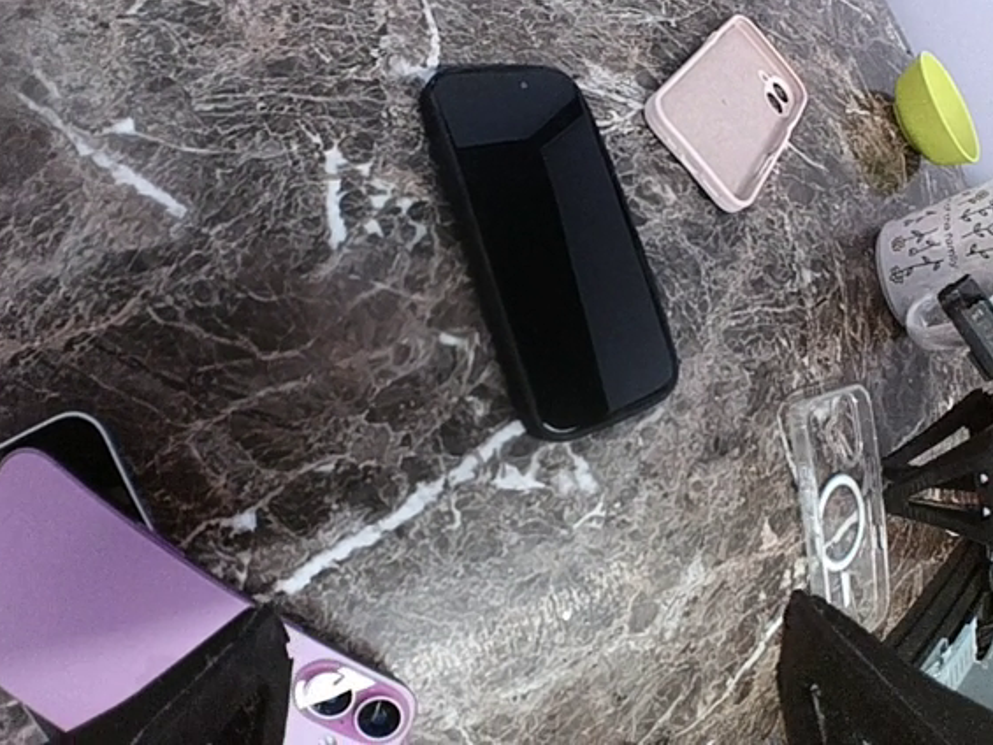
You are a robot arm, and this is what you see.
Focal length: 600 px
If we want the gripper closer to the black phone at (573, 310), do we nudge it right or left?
Right
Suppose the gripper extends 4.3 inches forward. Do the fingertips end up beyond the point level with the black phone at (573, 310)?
No
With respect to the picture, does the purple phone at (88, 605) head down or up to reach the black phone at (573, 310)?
Up
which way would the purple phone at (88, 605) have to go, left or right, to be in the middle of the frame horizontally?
Right
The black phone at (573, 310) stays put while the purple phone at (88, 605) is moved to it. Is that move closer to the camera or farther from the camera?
Farther
